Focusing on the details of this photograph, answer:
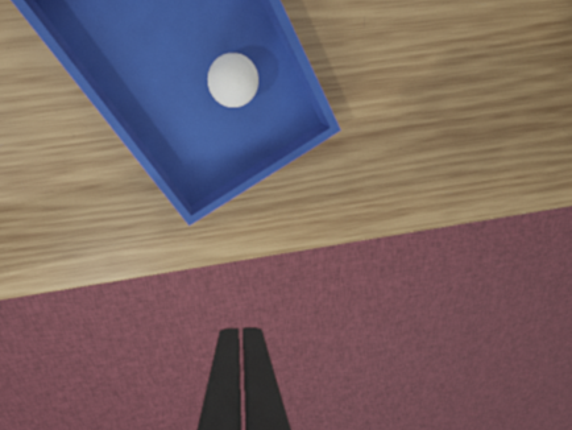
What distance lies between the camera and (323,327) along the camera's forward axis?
1435 millimetres

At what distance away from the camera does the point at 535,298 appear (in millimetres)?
1652

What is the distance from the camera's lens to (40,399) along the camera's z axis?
1246mm

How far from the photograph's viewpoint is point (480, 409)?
6.272 ft

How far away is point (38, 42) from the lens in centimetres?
26.1

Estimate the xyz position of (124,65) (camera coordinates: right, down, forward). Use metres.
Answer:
(-0.130, -0.119, 0.280)

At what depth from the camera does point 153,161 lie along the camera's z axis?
305 mm

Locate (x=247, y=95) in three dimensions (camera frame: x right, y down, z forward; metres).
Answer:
(-0.032, -0.092, 0.281)

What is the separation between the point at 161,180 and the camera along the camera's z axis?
0.299 m

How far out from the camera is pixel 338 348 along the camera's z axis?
1501 mm

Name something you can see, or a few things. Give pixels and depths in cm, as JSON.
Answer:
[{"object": "tray", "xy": [162, 41], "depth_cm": 28.1}, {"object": "ball", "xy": [232, 79], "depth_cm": 26.9}]
